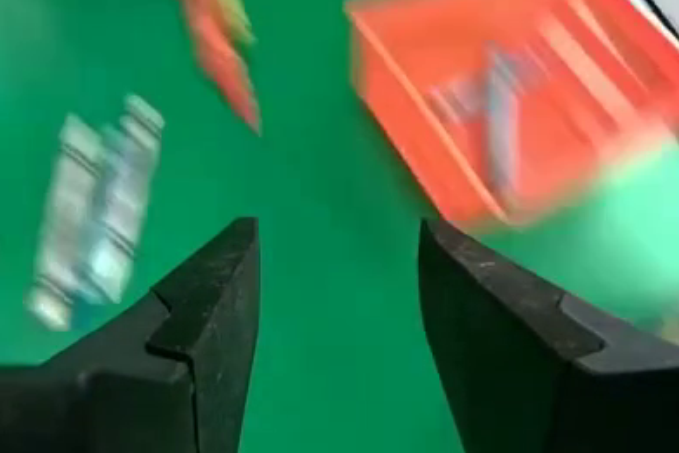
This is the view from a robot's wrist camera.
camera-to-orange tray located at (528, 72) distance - 32.7 cm
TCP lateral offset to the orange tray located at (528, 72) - 12.3 cm to the right
